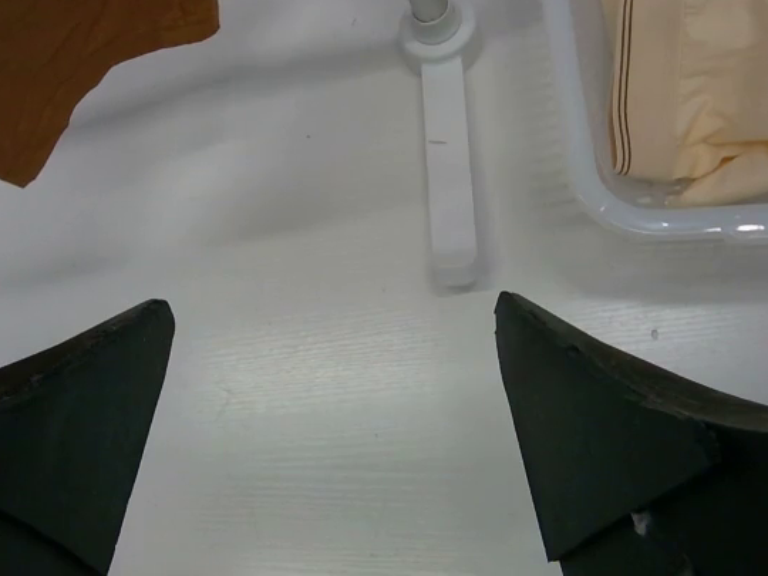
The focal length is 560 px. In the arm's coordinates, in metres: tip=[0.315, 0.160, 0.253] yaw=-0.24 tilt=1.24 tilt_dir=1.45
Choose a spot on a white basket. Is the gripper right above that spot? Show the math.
White basket: at (627, 205)
Where the gripper would land: (459, 384)
Offset right in the picture: about 0.097 m
Offset up in the picture: about 0.067 m
Picture right, in the arm's axes = (cos(yaw), sin(yaw)) = (cos(-0.24), sin(-0.24)) = (0.971, -0.238)
Picture up, in the arm's axes = (-sin(yaw), cos(yaw)) = (0.238, 0.971)
Move = offset right * picture right + offset up * picture up = 0.097 * (0.971, -0.238) + 0.067 * (0.238, 0.971) = (0.110, 0.042) m
New position = tip + move = (0.315, 0.160) + (0.110, 0.042) = (0.425, 0.202) m
Length of the move = sqrt(0.110^2 + 0.042^2) = 0.118 m
Lined up (within 0.02 m)? 0.118 >= 0.02, so no
